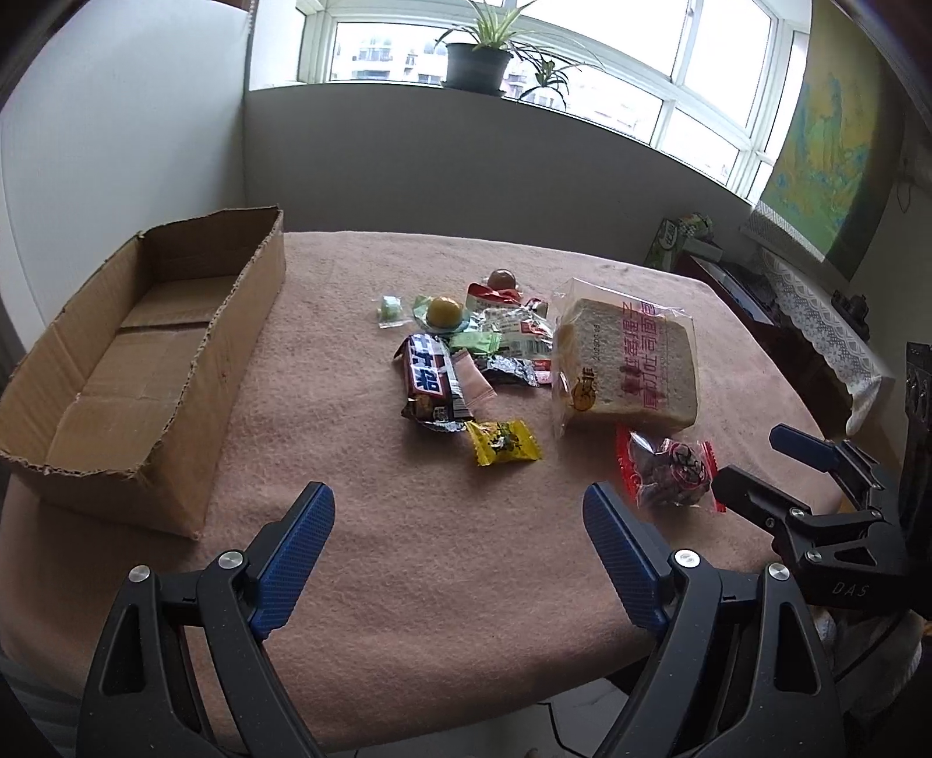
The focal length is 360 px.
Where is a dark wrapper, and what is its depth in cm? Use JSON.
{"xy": [435, 403], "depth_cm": 19.7}
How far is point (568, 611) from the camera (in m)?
0.138
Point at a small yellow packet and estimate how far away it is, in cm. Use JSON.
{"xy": [496, 441], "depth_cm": 18.7}
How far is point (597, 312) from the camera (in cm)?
20.8
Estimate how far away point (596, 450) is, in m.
0.210
